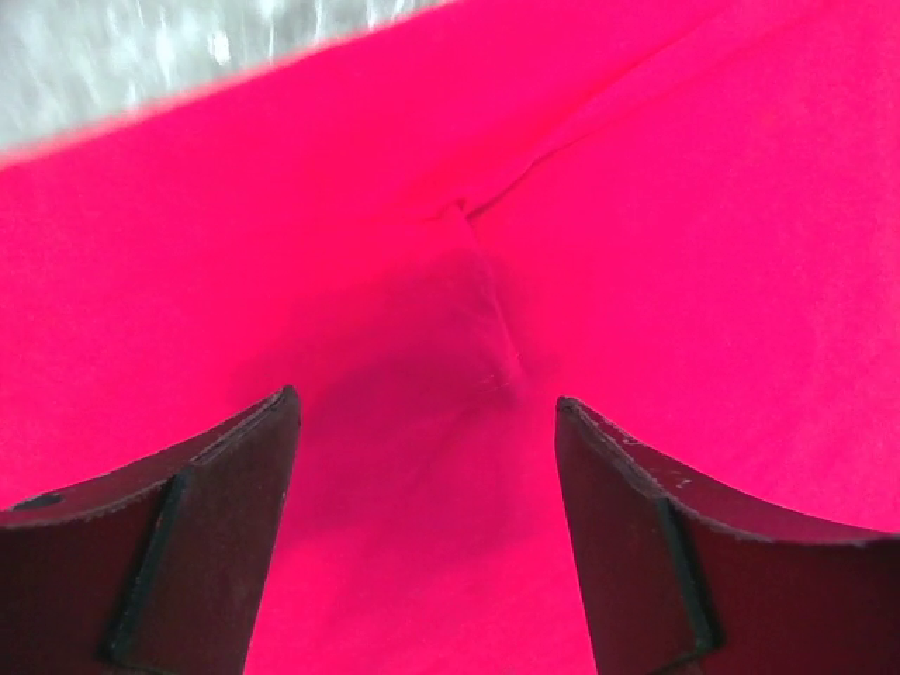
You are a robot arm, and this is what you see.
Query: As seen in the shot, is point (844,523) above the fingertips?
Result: No.
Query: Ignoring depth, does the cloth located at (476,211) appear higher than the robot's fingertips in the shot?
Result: Yes.
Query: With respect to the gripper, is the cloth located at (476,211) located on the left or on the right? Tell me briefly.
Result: From what I can see, right.
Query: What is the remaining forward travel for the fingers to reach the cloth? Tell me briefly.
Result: Roughly 10.8 cm.
